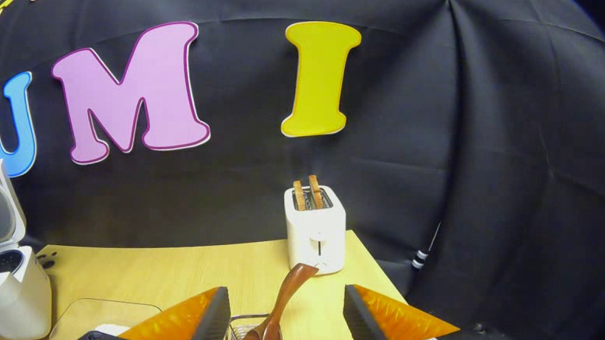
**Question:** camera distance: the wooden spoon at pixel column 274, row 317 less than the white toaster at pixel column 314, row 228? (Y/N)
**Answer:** Y

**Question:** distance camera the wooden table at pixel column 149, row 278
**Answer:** From the lens, the wooden table at pixel column 149, row 278 is about 46.5 centimeters away.

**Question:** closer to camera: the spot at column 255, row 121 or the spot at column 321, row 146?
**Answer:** When the spot at column 255, row 121 and the spot at column 321, row 146 are compared by distance to the camera, the closer is the spot at column 255, row 121.

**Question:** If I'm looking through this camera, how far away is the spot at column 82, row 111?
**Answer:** The depth of the spot at column 82, row 111 is 36.1 centimeters.

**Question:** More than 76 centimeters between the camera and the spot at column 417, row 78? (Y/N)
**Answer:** N

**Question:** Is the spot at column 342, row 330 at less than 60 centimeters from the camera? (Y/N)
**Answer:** Y

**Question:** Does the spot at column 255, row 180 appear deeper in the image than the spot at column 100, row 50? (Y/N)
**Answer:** Y

